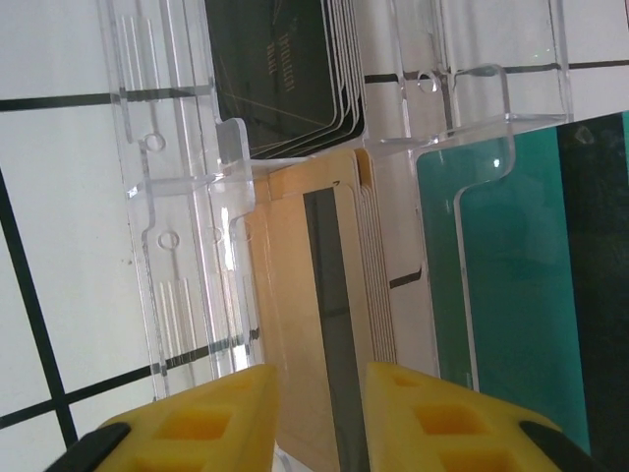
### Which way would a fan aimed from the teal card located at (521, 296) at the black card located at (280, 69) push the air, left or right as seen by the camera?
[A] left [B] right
A

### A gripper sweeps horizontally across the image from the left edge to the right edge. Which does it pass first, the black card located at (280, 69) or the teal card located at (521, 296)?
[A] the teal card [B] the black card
B

